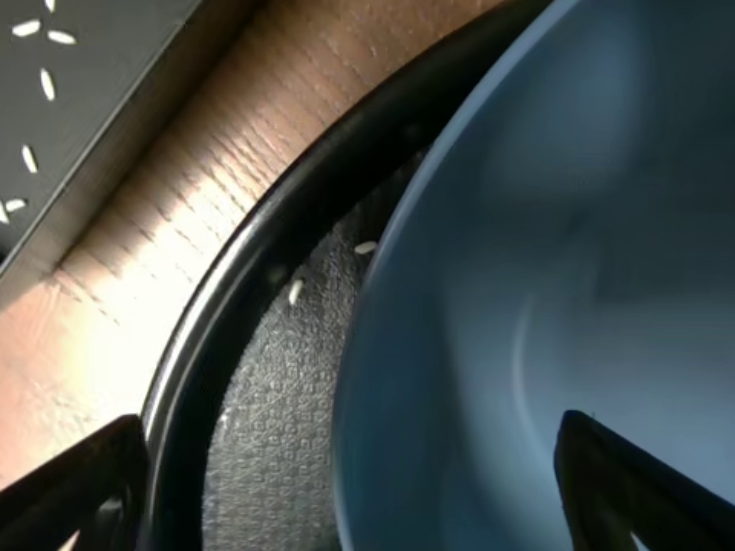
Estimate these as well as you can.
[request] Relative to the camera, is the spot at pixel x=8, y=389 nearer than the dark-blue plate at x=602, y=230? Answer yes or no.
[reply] No.
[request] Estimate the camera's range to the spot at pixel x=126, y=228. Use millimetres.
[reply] 136 millimetres.
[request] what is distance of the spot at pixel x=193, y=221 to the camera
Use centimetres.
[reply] 13.4 centimetres.
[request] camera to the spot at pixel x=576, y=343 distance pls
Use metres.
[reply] 0.122 metres.
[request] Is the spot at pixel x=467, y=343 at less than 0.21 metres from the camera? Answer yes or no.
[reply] Yes.
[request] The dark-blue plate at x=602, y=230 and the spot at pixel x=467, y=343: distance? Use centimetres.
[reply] 4.0 centimetres.
